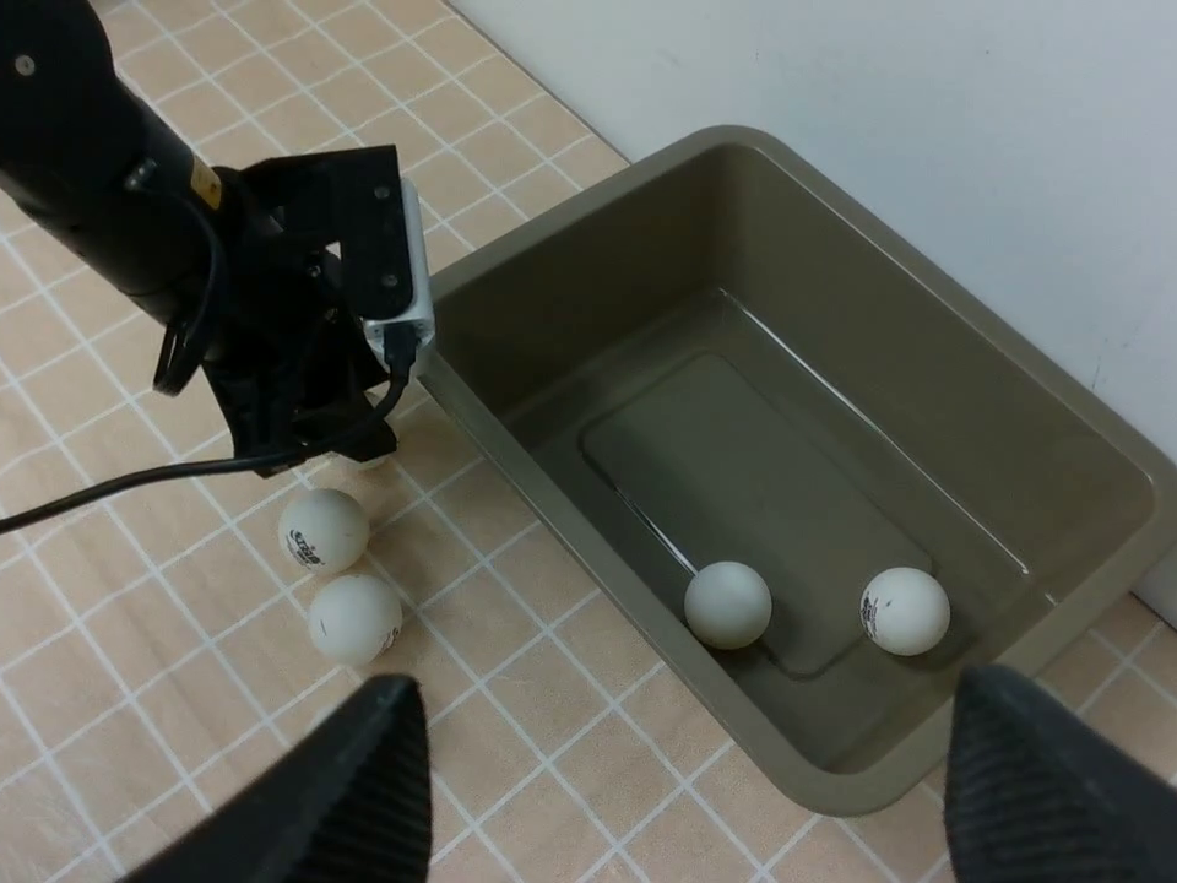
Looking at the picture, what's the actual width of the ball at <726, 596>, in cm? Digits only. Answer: 3.9
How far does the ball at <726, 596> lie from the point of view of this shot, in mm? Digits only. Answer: 494
